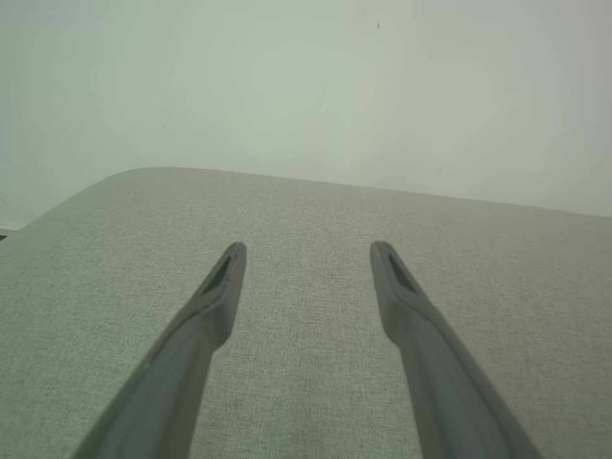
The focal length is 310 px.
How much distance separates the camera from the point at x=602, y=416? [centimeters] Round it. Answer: 20 cm
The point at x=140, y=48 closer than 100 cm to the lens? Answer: Yes
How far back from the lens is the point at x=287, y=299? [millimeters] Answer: 255 mm
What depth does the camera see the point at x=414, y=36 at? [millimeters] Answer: 565 mm
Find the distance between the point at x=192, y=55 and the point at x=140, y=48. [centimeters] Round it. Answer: 10 cm
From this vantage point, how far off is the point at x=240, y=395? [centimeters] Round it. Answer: 19 cm
